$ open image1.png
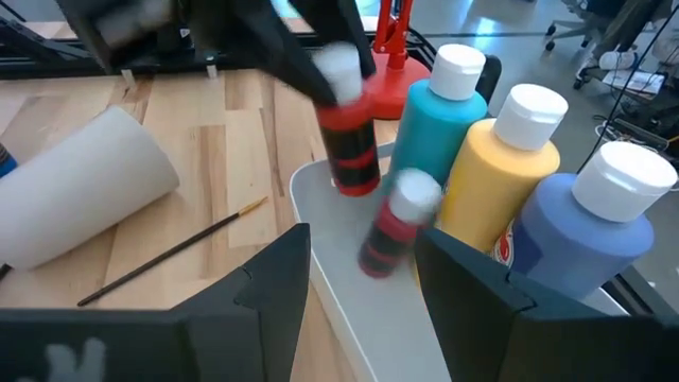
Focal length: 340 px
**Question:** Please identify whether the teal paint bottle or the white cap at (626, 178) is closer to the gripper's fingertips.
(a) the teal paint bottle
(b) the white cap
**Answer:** (b)

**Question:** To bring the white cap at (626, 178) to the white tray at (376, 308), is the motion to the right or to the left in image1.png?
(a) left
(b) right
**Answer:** (a)

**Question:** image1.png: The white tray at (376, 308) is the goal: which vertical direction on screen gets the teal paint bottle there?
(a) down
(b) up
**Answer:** (a)

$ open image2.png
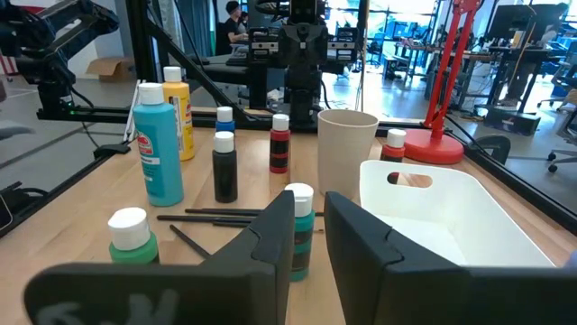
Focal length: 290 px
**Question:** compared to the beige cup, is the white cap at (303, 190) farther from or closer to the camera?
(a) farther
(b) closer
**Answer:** (b)

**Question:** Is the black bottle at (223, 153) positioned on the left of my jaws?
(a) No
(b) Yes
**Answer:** (b)

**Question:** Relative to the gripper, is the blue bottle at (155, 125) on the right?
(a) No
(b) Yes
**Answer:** (a)

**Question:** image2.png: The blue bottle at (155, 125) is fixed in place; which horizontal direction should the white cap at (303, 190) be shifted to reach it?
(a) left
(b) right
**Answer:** (a)

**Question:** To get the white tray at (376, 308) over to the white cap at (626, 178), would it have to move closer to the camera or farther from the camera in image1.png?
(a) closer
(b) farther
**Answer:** (a)

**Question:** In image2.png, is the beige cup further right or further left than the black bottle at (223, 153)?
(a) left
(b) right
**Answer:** (b)

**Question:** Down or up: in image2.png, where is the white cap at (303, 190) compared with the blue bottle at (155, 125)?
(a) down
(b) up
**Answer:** (a)

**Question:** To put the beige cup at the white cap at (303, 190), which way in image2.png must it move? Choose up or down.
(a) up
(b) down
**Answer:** (b)

